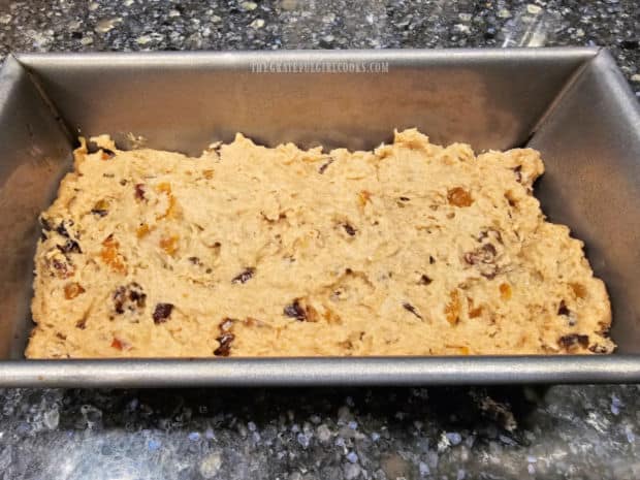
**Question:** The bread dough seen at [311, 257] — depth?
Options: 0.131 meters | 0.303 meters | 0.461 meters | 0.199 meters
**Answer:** 0.303 meters

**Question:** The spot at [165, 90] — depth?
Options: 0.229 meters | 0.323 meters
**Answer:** 0.323 meters

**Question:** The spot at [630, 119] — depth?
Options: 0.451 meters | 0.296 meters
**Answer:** 0.296 meters

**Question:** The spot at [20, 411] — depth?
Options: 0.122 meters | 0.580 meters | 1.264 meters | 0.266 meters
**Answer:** 0.266 meters

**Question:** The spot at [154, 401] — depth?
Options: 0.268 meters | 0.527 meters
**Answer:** 0.268 meters

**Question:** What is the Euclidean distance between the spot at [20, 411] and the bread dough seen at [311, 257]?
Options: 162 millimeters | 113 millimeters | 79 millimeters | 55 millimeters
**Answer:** 113 millimeters

